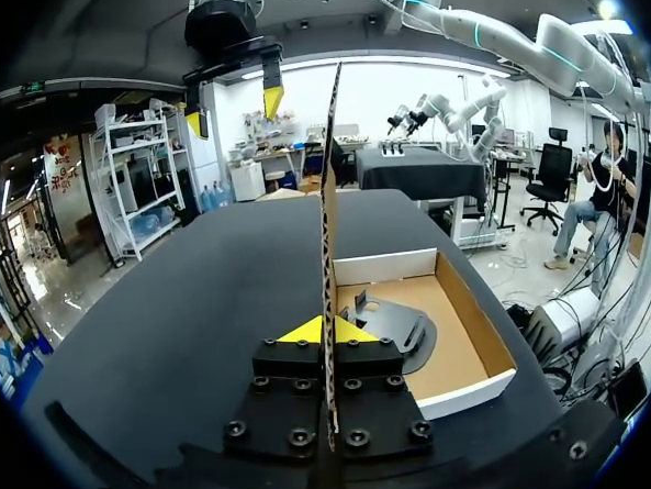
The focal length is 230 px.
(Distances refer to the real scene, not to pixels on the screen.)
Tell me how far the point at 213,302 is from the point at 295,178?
4.14 metres

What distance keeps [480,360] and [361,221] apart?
36.9 centimetres

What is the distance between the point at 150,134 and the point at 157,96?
54.95 inches

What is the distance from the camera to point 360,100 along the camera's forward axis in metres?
4.11

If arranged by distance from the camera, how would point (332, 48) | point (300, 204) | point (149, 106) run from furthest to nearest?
1. point (332, 48)
2. point (149, 106)
3. point (300, 204)

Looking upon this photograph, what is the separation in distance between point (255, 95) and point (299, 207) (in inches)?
194.55

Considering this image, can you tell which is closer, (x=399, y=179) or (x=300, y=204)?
(x=300, y=204)

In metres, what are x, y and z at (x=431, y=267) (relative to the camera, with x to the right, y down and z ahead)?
(0.139, 0.031, 0.281)

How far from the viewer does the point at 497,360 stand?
136 millimetres

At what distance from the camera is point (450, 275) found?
239 mm

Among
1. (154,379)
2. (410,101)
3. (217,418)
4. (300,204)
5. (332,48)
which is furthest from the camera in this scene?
(410,101)

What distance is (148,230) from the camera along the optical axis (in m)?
2.49

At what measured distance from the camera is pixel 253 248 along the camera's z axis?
432 mm

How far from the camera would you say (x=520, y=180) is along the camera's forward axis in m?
3.68

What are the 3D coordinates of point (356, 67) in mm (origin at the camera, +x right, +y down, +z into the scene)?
(635, -3681, 3784)

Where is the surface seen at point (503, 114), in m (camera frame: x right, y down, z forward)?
(1.245, -0.890, 1.068)

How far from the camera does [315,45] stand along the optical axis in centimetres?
329.9

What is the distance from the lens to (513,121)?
381.3cm

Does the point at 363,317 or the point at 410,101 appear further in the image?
the point at 410,101

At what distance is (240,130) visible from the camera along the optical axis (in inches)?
175.81

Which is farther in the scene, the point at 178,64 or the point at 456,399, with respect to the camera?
the point at 178,64

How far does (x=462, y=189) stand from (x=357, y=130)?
369.9cm

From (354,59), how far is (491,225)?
165.75 inches
